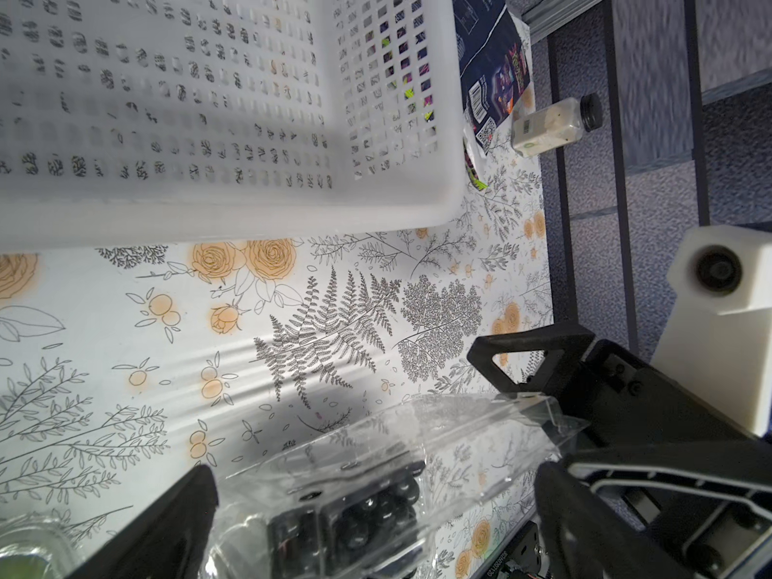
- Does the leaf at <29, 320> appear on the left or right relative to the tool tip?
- I'd say left.
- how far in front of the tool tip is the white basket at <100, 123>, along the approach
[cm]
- It's 14.3 centimetres.
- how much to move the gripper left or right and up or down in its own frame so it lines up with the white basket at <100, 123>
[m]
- Move 0.152 metres to the left and 0.083 metres up.
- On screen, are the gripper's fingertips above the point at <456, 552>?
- Yes.
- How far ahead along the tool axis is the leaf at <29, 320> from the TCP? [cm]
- It's 8.1 centimetres.
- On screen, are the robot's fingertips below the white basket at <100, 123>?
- Yes.
